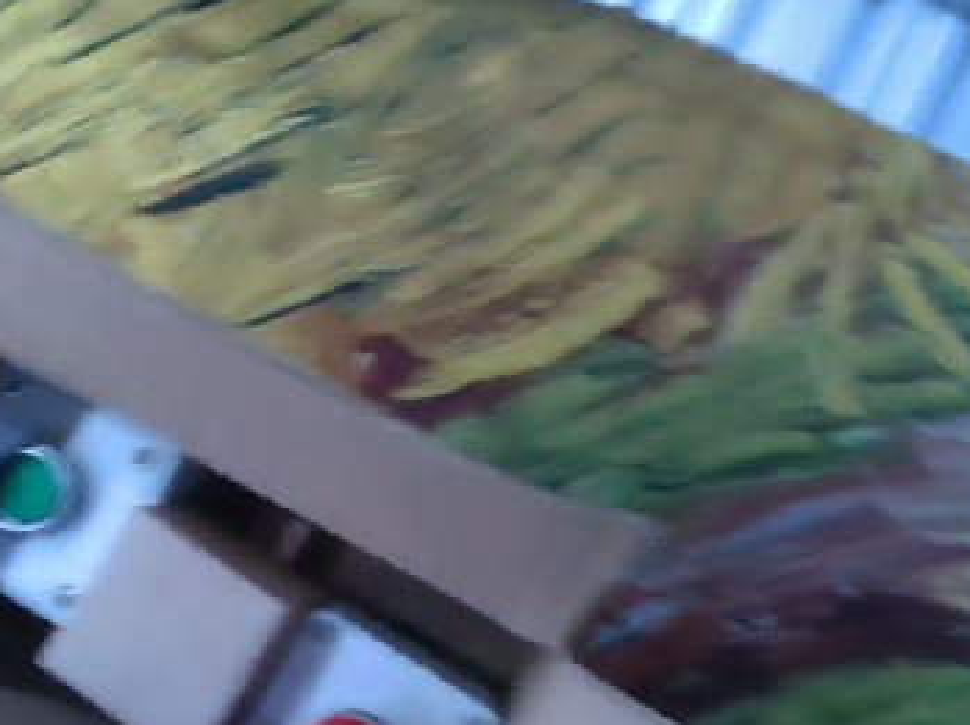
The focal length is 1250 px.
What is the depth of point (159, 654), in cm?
38.7
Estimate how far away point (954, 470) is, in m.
0.463
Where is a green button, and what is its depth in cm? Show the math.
Position in the image: (34, 487)
Edge pixels: (30, 448), (30, 529)
Size in the image = 529 - 448 = 81 px
Physical size ≈ 2.6 cm
Depth = focal length * physical size / size in the image = 1250 * 2.6 / 81 = 40.1 cm
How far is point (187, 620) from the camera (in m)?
0.387
